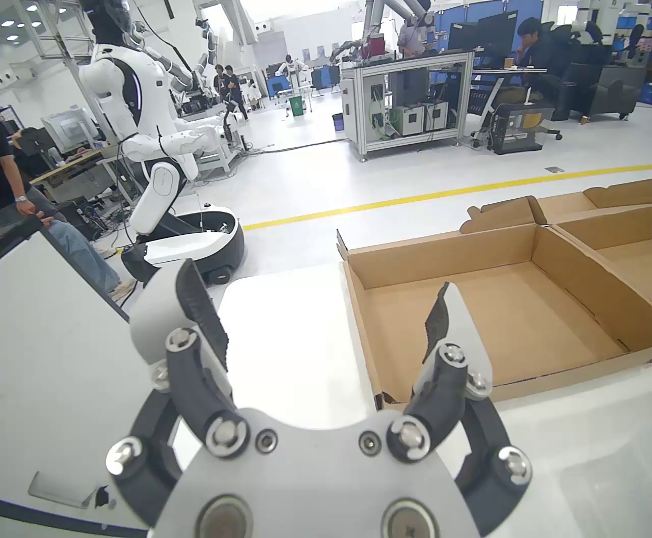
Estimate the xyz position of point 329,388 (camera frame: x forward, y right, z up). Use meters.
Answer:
(0.314, 0.016, -0.150)

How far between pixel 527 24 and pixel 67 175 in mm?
5217

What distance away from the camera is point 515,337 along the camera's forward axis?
30.2 centimetres

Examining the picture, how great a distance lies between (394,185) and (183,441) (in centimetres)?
239.9

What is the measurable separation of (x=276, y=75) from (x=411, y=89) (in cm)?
428.7

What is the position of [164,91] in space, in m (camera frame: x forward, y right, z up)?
(1.127, -0.750, 0.885)

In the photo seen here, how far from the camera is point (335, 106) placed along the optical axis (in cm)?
496.6

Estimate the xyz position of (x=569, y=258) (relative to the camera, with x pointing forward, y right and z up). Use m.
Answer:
(0.324, 0.358, 0.020)

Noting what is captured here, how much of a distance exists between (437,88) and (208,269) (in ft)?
12.004

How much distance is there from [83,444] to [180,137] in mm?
1108

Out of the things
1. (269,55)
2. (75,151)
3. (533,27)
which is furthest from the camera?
(269,55)

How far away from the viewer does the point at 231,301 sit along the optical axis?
451mm

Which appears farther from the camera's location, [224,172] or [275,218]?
[224,172]

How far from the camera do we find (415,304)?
373 mm

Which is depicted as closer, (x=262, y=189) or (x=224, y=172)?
(x=262, y=189)

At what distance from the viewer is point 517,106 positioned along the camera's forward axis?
2208 millimetres

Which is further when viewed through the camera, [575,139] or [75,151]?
[75,151]

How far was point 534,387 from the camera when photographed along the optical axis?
0.748 ft

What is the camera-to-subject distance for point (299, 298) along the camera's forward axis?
434 mm

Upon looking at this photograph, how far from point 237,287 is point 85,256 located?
5.303 feet

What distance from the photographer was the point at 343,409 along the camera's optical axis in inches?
11.50

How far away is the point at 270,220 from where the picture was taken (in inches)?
85.35

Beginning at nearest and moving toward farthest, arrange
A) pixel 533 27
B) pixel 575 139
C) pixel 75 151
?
pixel 533 27
pixel 575 139
pixel 75 151
